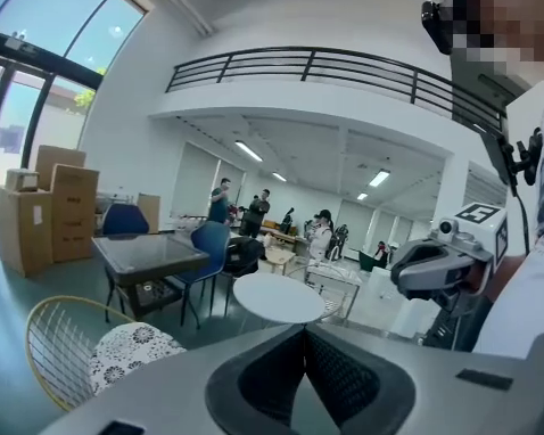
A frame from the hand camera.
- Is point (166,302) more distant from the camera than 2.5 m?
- No
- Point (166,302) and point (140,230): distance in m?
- 0.80 m
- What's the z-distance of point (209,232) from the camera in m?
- 1.60 m
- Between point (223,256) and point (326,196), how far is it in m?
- 3.17 m
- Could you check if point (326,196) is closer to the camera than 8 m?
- Yes
